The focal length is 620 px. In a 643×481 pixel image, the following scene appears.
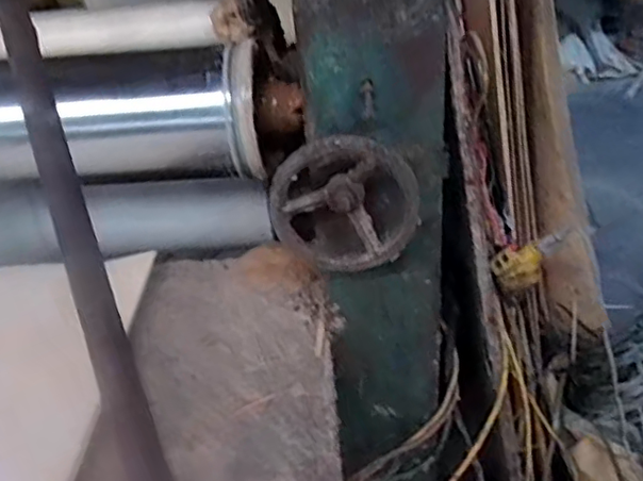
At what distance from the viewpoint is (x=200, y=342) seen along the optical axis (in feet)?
2.774

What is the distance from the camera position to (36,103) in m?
0.476

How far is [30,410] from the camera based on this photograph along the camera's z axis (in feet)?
2.529

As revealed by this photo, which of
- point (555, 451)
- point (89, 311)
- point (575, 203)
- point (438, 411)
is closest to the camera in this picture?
point (89, 311)

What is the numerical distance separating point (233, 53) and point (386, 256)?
1.325ft

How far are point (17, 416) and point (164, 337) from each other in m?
0.201

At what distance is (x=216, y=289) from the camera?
945 millimetres

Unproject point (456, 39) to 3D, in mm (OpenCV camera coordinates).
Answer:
(143, -213, 657)

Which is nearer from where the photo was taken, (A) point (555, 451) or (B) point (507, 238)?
(B) point (507, 238)

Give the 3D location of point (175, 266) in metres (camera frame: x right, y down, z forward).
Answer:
(-0.240, 0.043, 1.017)

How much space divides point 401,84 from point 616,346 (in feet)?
2.328

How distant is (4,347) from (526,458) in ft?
3.076

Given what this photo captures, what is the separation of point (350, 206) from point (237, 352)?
0.266 meters

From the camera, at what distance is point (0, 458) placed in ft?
2.358

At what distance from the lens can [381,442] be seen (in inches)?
38.97

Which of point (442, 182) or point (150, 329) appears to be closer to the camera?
point (442, 182)

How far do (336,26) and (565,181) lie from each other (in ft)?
1.871

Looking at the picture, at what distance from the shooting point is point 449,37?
65.8cm

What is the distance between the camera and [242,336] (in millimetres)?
852

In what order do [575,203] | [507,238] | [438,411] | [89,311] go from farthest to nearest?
[575,203] > [438,411] > [507,238] > [89,311]

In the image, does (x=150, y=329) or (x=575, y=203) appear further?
(x=575, y=203)

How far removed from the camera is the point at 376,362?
2.969 ft

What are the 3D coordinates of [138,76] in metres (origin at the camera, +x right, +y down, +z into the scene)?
(-0.269, -0.242, 0.914)
